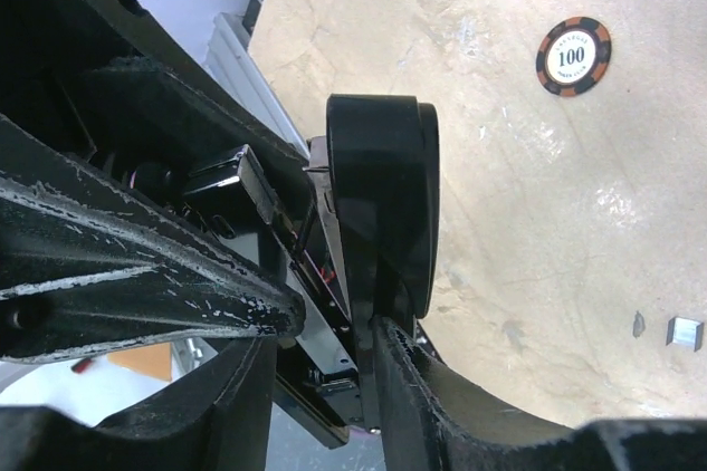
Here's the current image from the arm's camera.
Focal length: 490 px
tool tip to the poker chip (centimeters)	22.3
